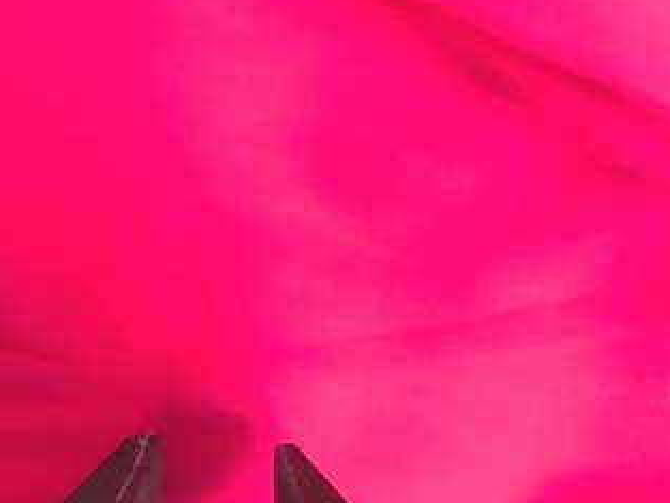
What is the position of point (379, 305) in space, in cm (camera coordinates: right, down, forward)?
(0.8, 1.0, 15.2)

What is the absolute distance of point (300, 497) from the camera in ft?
0.357

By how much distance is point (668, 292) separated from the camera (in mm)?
166

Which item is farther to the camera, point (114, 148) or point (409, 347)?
point (409, 347)

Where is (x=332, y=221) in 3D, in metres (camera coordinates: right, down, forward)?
(-0.001, -0.005, 0.147)

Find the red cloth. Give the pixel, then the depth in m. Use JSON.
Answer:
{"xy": [236, 157], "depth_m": 0.138}

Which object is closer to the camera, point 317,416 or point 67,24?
point 67,24

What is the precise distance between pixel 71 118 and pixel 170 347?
0.041 meters

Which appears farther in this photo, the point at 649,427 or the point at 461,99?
the point at 649,427

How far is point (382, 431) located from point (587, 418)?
0.137ft

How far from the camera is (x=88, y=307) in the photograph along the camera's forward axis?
134mm

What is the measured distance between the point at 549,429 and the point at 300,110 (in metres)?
0.078

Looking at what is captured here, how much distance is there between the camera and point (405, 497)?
159 mm

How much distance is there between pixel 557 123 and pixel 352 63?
0.126ft

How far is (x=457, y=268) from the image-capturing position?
15.7cm

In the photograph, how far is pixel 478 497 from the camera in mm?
165

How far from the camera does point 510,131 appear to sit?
0.506 ft

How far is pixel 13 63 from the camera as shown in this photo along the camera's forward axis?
12.5 centimetres
